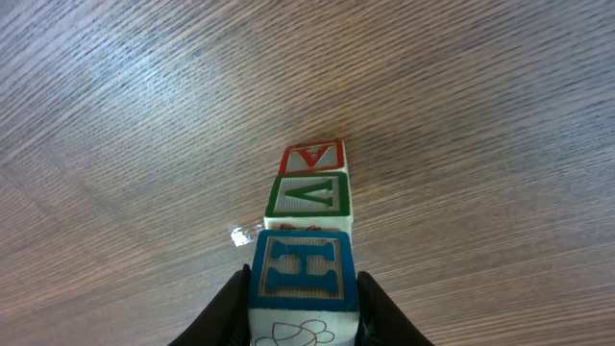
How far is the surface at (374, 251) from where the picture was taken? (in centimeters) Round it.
Approximately 19 centimeters

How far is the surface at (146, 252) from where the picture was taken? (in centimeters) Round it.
Approximately 21 centimeters

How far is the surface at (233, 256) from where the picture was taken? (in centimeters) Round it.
Approximately 20 centimeters

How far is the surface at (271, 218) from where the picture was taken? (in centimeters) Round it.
Approximately 11 centimeters

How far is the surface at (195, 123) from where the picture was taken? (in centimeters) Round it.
Approximately 16 centimeters

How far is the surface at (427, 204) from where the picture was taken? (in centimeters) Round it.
Approximately 17 centimeters

